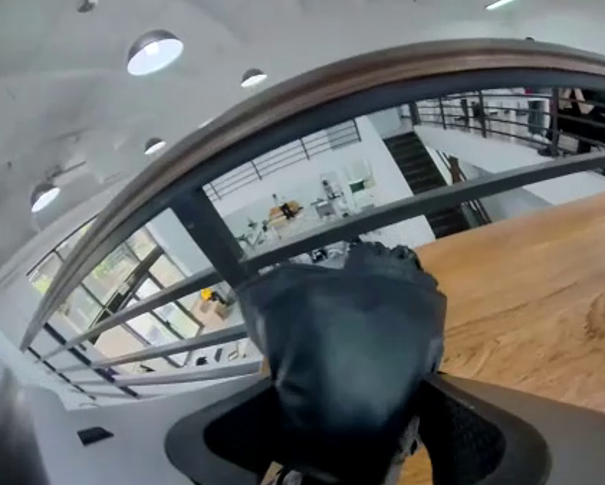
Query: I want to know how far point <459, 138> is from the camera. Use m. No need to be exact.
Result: 3.1
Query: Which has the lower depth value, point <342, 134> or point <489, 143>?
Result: point <489, 143>
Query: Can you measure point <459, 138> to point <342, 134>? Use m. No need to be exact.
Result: 3.5
